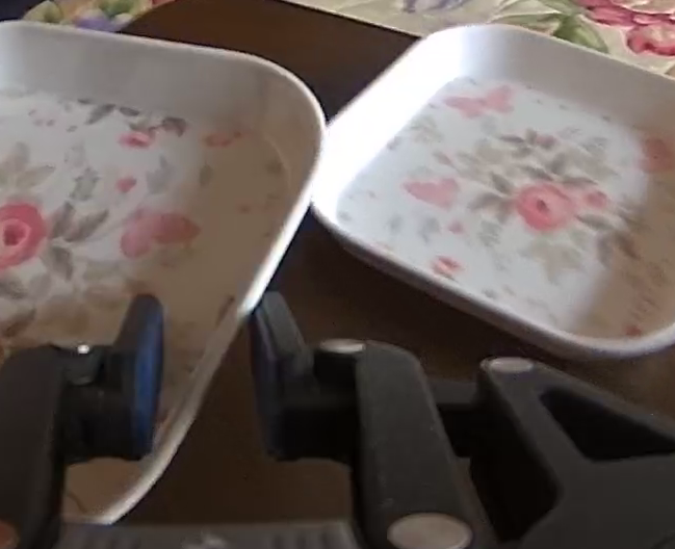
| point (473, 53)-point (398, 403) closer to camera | Point (398, 403) |
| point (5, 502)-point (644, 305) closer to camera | Point (5, 502) |
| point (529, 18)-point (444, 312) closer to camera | Point (444, 312) |
